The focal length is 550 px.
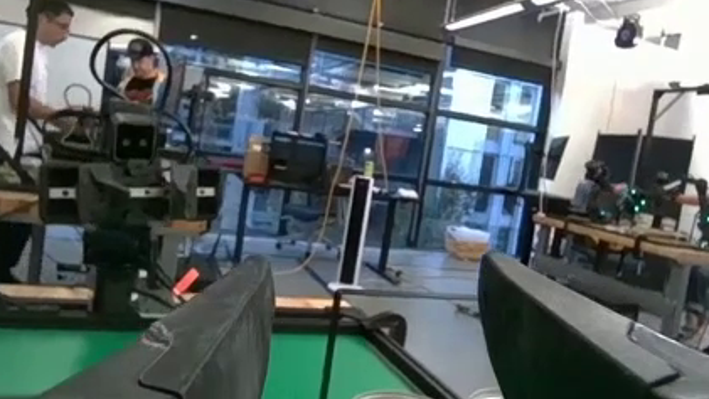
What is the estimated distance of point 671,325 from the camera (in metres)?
2.696

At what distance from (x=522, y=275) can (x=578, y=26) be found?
5292mm

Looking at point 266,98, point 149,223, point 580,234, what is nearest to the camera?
point 149,223

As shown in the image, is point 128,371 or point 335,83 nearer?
point 128,371

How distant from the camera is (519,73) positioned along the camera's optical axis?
509.7 centimetres

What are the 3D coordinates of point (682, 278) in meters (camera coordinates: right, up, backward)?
(1.620, -0.389, -2.761)

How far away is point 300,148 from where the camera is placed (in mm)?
3402

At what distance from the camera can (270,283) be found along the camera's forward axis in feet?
0.318

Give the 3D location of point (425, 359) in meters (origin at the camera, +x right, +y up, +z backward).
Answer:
(0.329, -0.749, -2.605)

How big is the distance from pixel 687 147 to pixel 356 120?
8.158ft

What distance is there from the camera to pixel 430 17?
4.916 meters

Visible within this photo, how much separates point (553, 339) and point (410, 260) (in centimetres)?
447.0

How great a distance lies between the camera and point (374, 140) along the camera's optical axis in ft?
15.886

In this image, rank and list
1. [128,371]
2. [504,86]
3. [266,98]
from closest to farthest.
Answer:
[128,371] → [266,98] → [504,86]

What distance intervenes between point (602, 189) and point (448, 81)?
1916mm

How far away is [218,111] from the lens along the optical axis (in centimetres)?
454.4

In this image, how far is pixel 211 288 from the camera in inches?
3.41

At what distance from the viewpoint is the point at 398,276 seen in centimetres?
387.0

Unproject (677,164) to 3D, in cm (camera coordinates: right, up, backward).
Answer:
(213.6, 23.7, -368.4)

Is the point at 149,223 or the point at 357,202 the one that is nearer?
the point at 149,223

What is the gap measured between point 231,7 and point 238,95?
2.348 ft

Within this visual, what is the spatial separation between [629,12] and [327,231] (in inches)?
124.12
